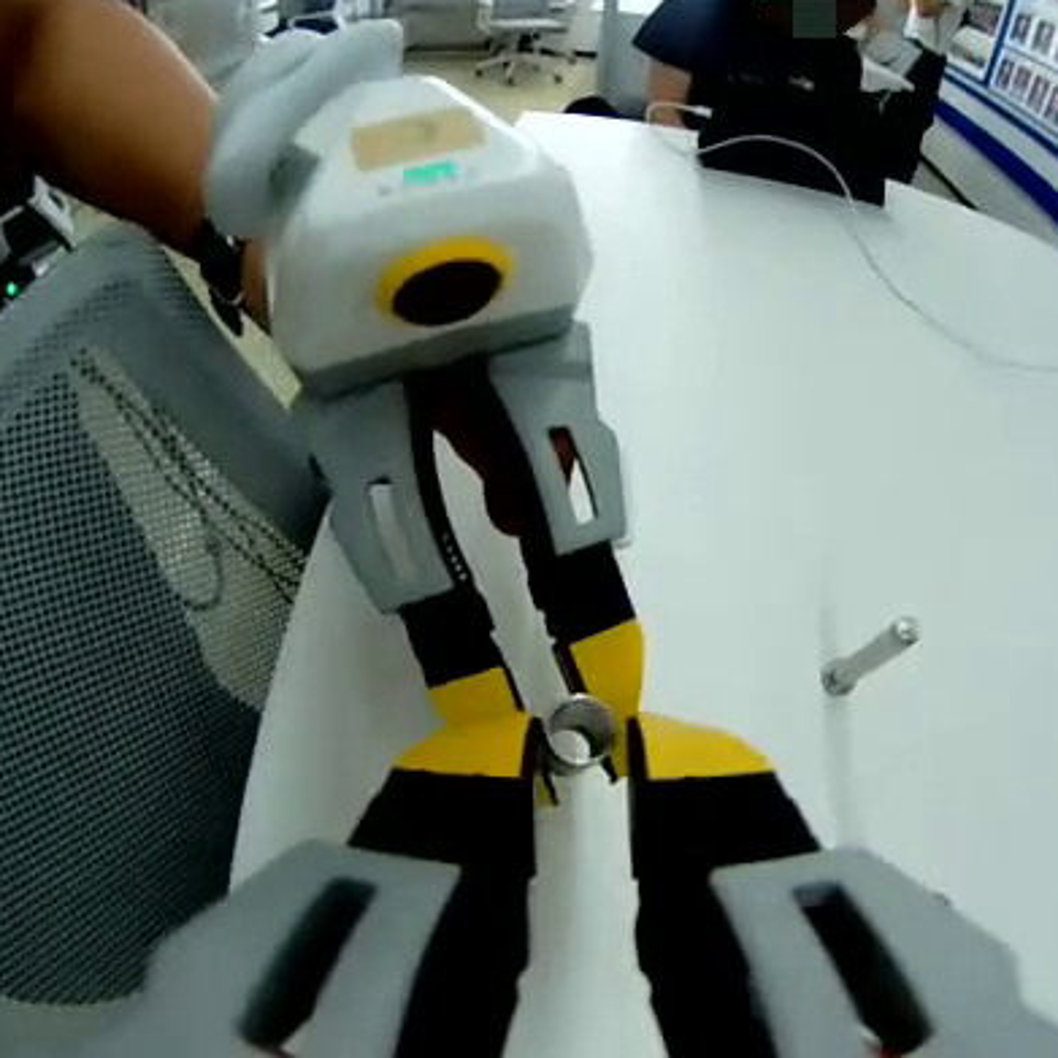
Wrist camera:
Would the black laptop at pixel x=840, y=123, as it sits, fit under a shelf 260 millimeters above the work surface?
yes
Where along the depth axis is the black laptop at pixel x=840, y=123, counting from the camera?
Maybe 483 millimeters.
